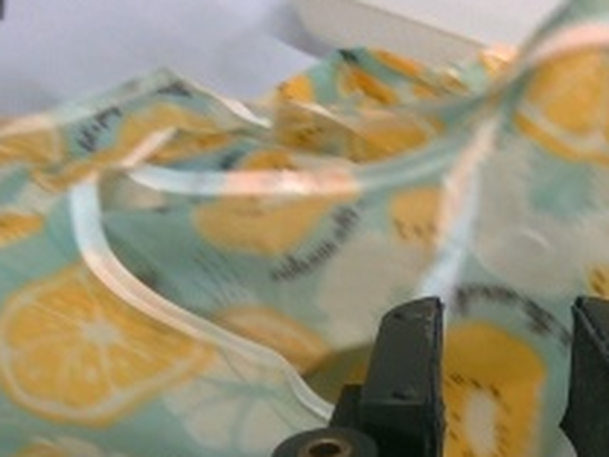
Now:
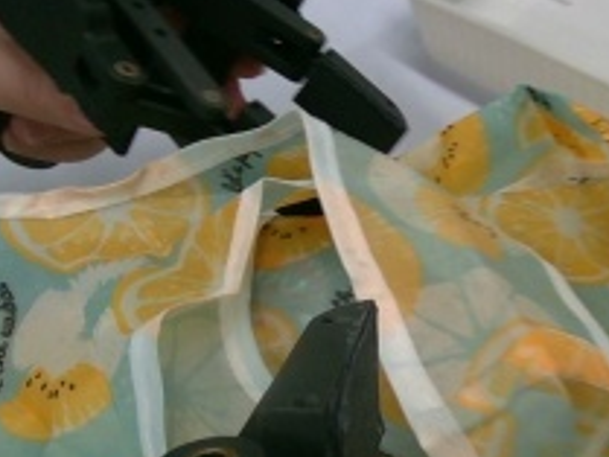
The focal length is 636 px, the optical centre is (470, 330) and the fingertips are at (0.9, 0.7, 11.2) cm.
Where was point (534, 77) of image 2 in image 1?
[396, 40]
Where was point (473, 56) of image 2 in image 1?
[347, 29]
